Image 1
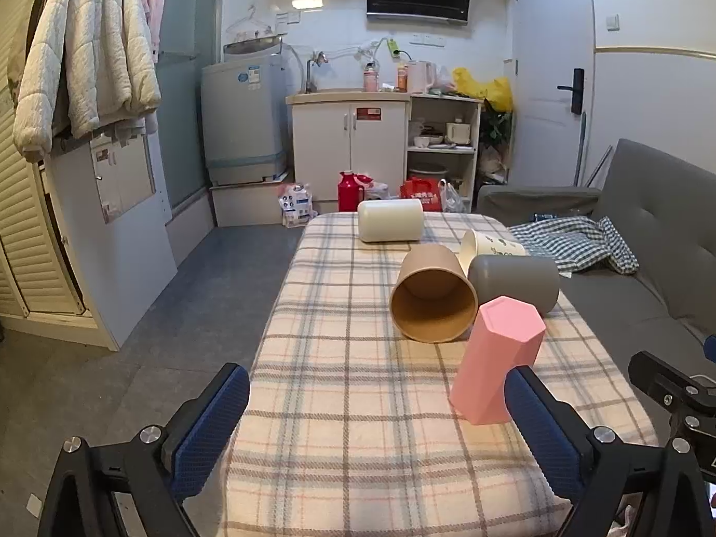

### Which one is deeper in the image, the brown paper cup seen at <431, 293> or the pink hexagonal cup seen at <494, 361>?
brown paper cup

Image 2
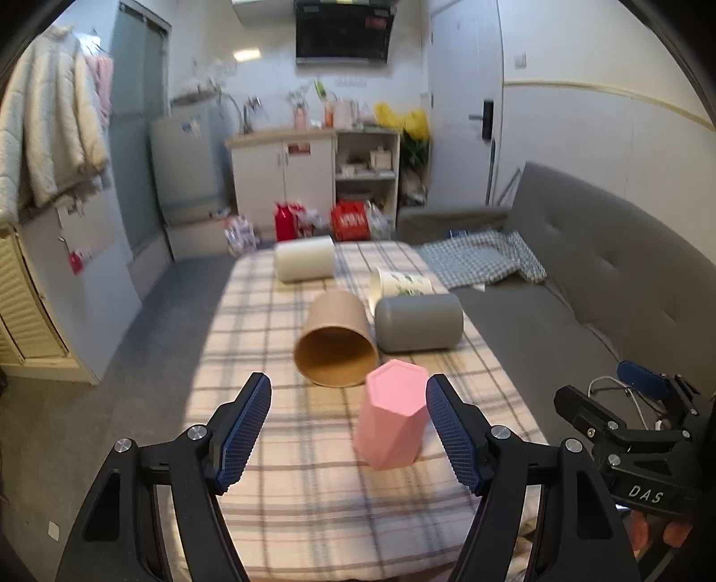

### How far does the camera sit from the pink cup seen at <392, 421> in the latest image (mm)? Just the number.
180

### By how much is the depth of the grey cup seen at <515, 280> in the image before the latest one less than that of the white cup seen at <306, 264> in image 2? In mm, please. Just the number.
128

